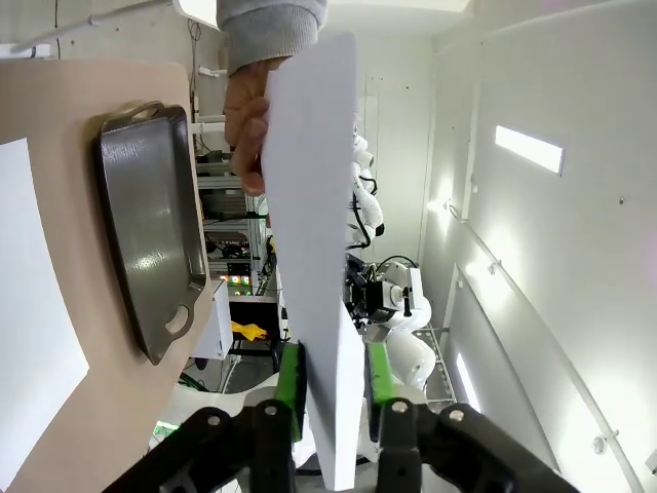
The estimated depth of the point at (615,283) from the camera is 1.573 meters.
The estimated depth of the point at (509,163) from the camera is 2.894 meters.
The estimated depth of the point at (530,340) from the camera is 2.506 meters.
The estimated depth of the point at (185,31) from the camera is 2.426 meters.
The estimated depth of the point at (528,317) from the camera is 2.576 meters.
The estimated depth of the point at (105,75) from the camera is 0.409 meters.
